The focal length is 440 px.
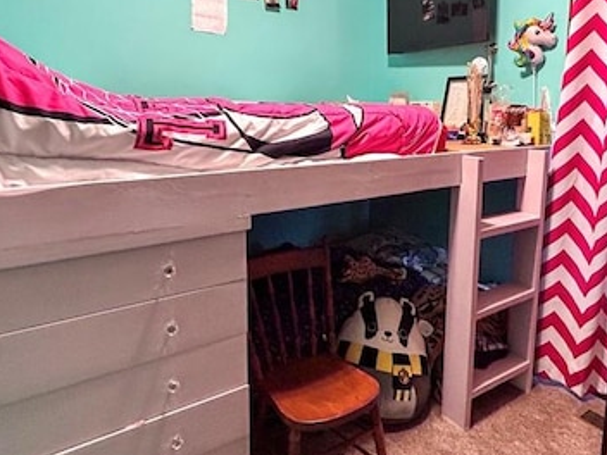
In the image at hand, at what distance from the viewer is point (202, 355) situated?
139cm

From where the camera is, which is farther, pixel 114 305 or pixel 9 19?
pixel 9 19

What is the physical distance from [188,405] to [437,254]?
64.6 inches

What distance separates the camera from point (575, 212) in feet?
6.44

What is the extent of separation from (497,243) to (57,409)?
2.12 m

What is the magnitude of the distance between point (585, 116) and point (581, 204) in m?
0.40

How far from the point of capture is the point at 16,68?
1042mm

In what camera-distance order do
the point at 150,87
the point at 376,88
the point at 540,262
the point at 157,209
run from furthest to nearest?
the point at 376,88 > the point at 150,87 > the point at 540,262 > the point at 157,209

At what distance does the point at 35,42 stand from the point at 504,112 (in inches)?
91.8

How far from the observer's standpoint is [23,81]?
3.40ft

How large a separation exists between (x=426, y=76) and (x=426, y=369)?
1788 millimetres

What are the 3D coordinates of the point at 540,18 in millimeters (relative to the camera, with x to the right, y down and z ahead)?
(1192, -1051, 2010)

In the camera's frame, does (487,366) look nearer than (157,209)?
No

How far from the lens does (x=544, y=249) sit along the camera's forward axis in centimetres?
211

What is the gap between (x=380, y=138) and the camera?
1.65 metres

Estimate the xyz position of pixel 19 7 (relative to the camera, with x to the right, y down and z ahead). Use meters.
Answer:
(-1.32, -1.05, 2.10)

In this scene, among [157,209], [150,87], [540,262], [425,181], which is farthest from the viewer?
[150,87]

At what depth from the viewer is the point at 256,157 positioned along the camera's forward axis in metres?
1.40

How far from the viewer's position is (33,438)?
48.0 inches

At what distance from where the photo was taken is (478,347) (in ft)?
6.94

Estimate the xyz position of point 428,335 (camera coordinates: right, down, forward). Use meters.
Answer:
(0.60, 0.49, 2.09)

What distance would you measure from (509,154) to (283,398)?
1385 mm
